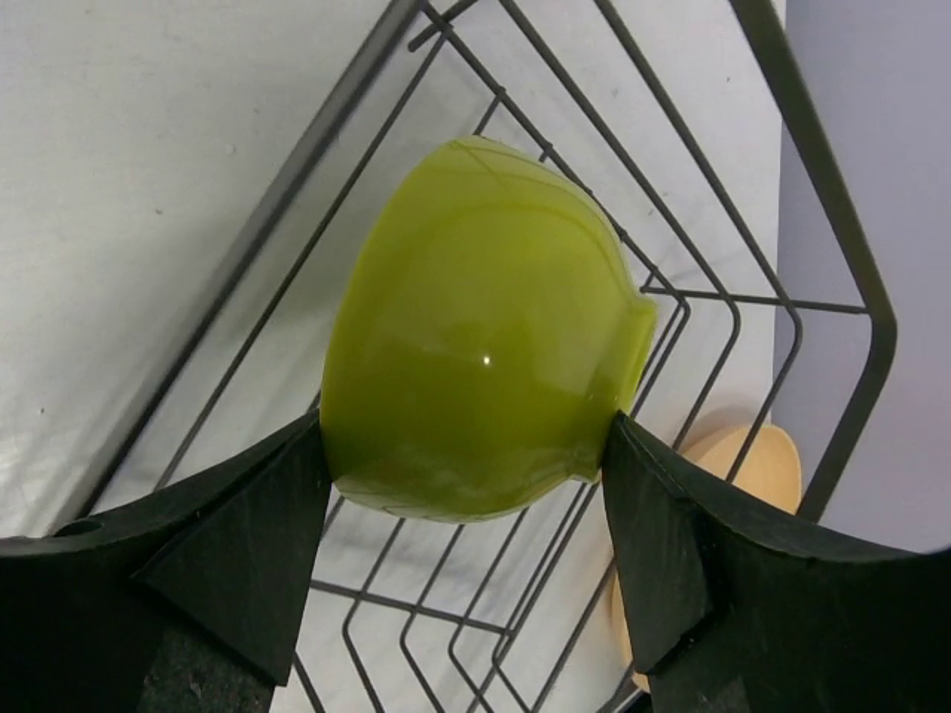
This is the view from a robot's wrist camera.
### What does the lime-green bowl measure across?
0.071 m

